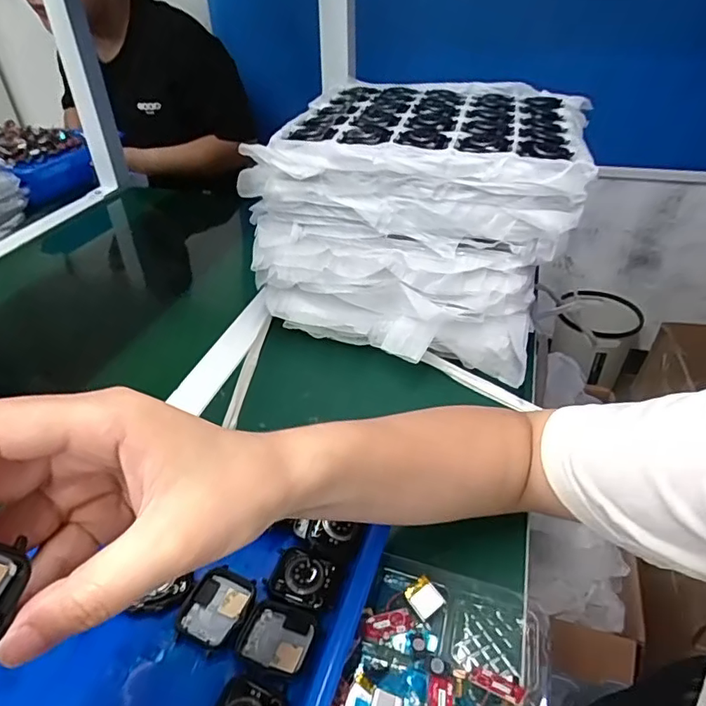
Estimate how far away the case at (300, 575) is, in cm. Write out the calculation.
Opposite edges: (274, 568), (338, 592)
True span ≈ 4.3 cm
Apparent span = √((338 - 274)² + (592 - 568)²) = 68 px
Focal length ≈ 520 px
Distance = focal length × true span / apparent span = 520 × 4.3 / 68 = 32.9 cm
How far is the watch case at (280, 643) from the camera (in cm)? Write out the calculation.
Opposite edges: (245, 622), (310, 651)
True span ≈ 4.1 cm
Apparent span = √((310 - 245)² + (651 - 622)²) = 71 px
Distance = focal length × true span / apparent span = 520 × 4.1 / 71 = 30.0 cm
